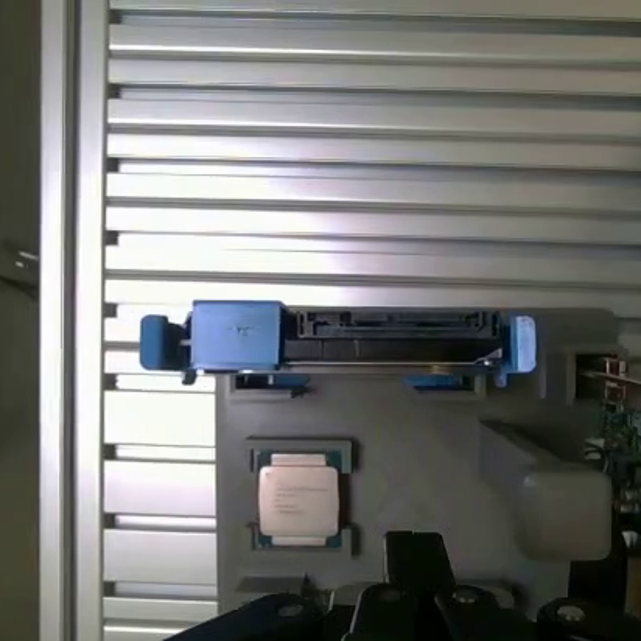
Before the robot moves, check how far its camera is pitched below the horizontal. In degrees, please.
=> 84
